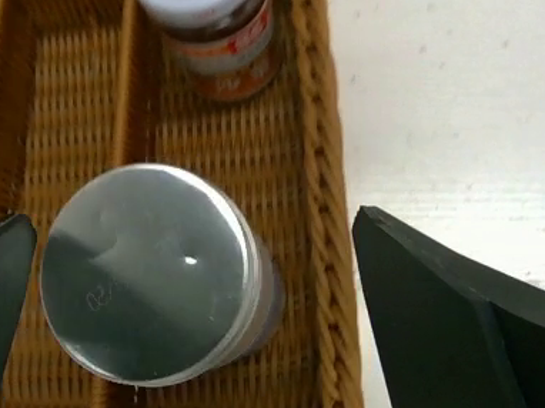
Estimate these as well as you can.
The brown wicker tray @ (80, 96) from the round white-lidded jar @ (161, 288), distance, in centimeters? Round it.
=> About 23cm
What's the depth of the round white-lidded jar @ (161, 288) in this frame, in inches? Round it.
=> About 5in
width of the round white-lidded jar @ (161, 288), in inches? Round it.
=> About 2in
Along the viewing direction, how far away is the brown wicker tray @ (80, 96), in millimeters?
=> About 348mm
